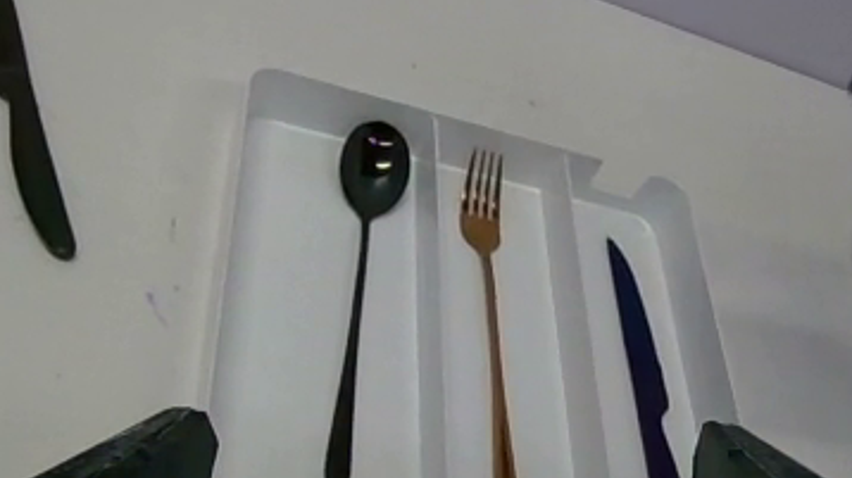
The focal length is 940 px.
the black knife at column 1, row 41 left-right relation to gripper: left
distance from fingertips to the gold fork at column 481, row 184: 391 mm
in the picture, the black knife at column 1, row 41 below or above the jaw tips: above
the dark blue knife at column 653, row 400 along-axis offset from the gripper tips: 209 mm
